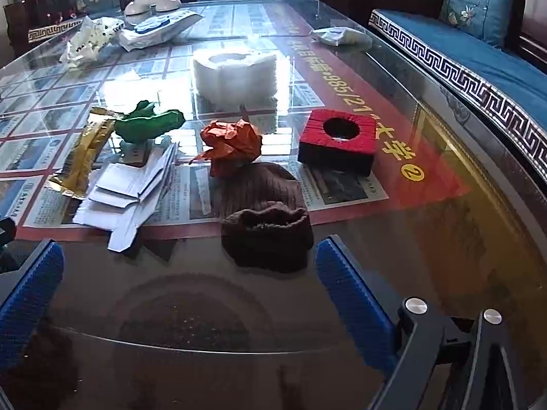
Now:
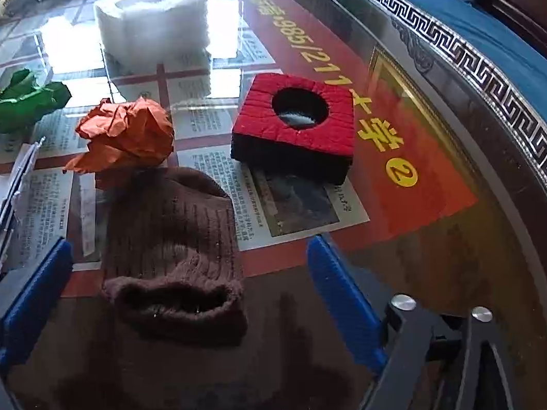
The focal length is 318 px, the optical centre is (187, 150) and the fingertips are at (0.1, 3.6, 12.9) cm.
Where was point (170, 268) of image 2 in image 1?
[268, 208]
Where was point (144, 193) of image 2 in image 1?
[244, 175]
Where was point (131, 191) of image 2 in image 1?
[235, 175]
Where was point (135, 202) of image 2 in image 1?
[239, 180]
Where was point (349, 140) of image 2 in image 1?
[373, 146]
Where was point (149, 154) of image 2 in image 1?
[251, 150]
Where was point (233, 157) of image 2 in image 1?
[298, 160]
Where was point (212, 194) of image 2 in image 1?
[287, 178]
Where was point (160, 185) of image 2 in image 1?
[255, 170]
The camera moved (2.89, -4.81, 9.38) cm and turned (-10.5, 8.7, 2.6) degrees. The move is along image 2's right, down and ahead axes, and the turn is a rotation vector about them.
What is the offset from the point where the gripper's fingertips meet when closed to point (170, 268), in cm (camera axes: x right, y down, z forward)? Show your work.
Same point in image 1: (268, 208)
Lens distortion: small
With the camera's turn undone = (268, 208) rotated by (10.5, -8.7, -2.6) degrees = (218, 146)
Shift in y = 146 - 268 = -122 px
Pixels from centre = 146 - 150 = -4 px
Depth = (focal length × move down - pixels from centre × move ahead) / shift = (318 × (-4.81) - (-4) × 9.38) / (-122) = (-1529.58 - (-37.52)) / (-122) = -1492.06 / (-122) = 12.2 cm
Right of the camera ≈ -0.7 cm
Down from the camera ≈ 4.8 cm
Offset = (right, down, depth) - fingertips = (-0.7, 4.8, 12.2) - (0.1, 3.6, 12.9) = (-0.8, 1.2, -0.7) cm
Would closing now pinch that exact spot? yes
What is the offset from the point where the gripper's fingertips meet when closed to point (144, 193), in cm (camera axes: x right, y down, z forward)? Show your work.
Same point in image 1: (244, 175)
Lens distortion: small
With the camera's turn undone = (244, 175) rotated by (10.5, -8.7, -2.6) degrees = (195, 115)
Shift in y = 115 - 193 = -78 px
Pixels from centre = 115 - 150 = -35 px
Depth = (focal length × move down - pixels from centre × move ahead) / shift = (318 × (-4.81) - (-35) × 9.38) / (-78) = (-1529.58 - (-328.3)) / (-78) = -1201.28 / (-78) = 15.4 cm
Right of the camera = (x - centre x) × depth / focal length = (144 - 187) × 15.4 / 318 = -2.1 cm
Down from the camera = (y - centre y) × depth / focal length = (193 - 150) × 15.4 / 318 = 2.1 cm
Offset = (right, down, depth) - fingertips = (-2.1, 2.1, 15.4) - (0.1, 3.6, 12.9) = (-2.2, -1.5, 2.5) cm
Would closing now pinch that exact spot? no
